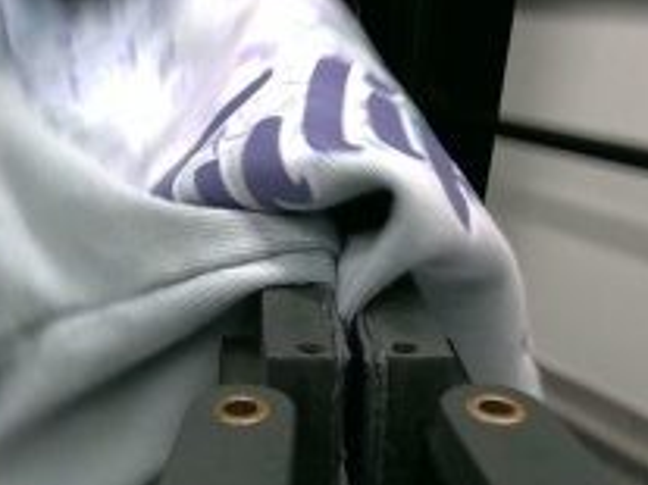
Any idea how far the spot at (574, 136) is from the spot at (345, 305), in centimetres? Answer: Roughly 122.4 cm.
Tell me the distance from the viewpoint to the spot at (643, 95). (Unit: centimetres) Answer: Roughly 135.5 cm.
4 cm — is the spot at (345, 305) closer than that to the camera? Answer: No.
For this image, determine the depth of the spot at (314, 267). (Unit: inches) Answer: Roughly 3.8 in.
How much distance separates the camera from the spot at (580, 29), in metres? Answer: Roughly 1.413 m.
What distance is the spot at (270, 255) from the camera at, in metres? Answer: Roughly 0.098 m.
